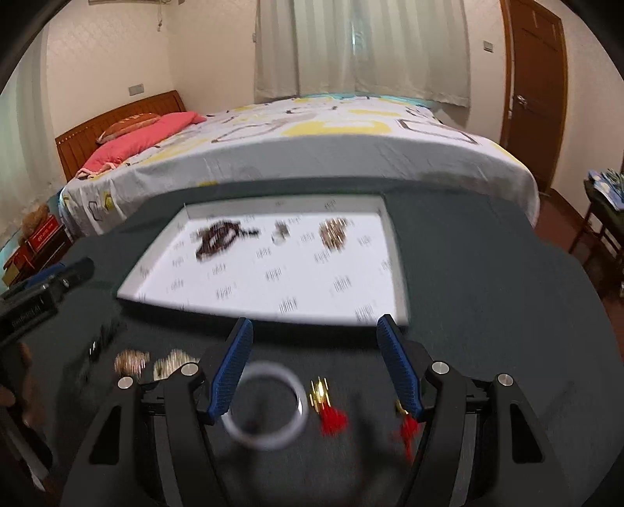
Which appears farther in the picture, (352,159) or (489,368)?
(352,159)

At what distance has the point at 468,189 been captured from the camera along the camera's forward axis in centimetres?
42.6

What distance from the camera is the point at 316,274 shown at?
25.6 cm

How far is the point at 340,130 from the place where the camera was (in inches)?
18.90

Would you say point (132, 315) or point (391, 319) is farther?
point (132, 315)

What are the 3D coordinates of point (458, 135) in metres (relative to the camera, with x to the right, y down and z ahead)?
(0.394, -0.347, 0.503)

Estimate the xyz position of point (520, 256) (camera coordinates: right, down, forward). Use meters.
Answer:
(0.299, -0.007, 0.252)

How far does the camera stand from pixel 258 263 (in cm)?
27.7

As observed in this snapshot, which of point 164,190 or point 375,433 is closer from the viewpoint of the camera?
point 375,433

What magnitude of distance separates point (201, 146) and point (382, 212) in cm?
58.5

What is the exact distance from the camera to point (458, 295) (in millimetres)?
219

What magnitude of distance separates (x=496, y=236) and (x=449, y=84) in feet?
5.51

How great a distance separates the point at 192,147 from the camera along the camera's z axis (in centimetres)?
61.8

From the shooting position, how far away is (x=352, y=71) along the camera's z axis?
4.263 ft

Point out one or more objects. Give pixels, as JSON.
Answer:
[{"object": "white bangle", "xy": [265, 406]}]

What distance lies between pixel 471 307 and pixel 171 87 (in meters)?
2.62

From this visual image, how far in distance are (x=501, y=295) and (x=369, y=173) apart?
353 millimetres

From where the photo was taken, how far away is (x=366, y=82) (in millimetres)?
1337
